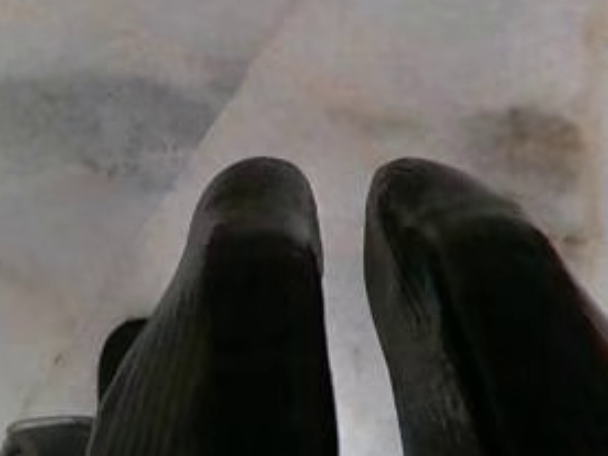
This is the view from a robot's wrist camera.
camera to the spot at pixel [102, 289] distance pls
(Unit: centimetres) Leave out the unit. 65.2
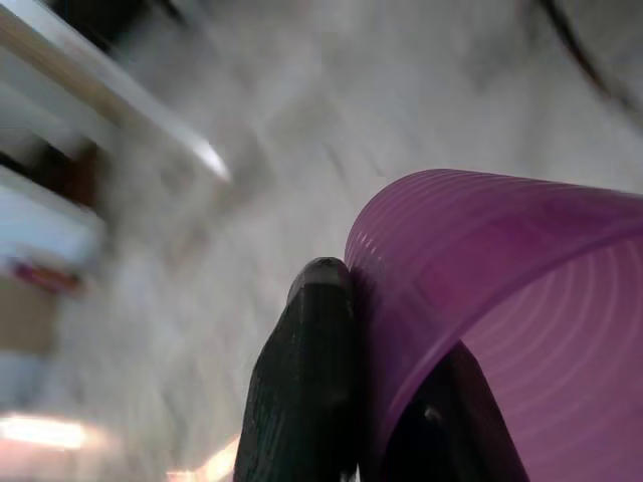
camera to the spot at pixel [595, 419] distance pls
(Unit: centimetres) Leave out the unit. 12.0
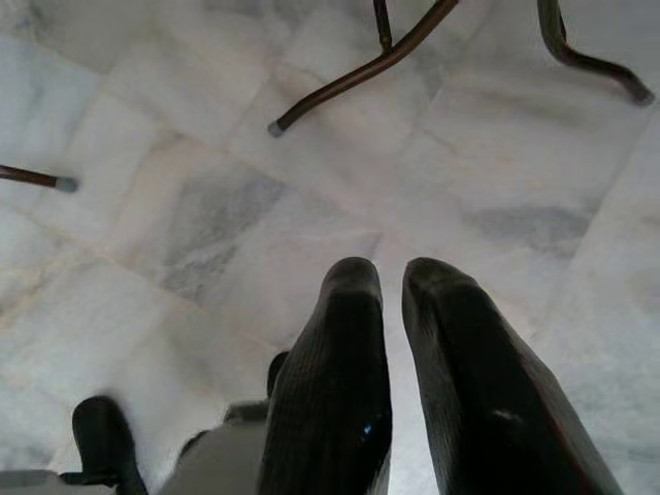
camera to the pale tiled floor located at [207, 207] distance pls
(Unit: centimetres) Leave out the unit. 71.9
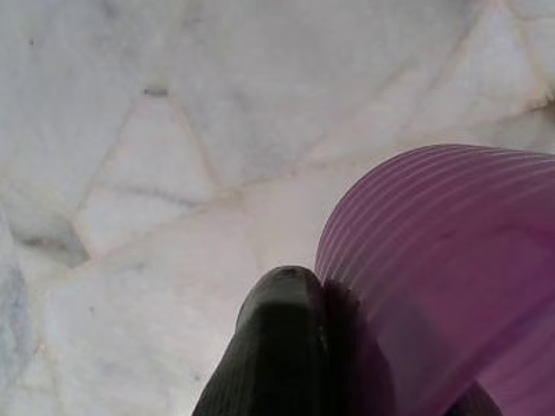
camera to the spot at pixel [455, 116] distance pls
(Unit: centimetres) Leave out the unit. 65.1
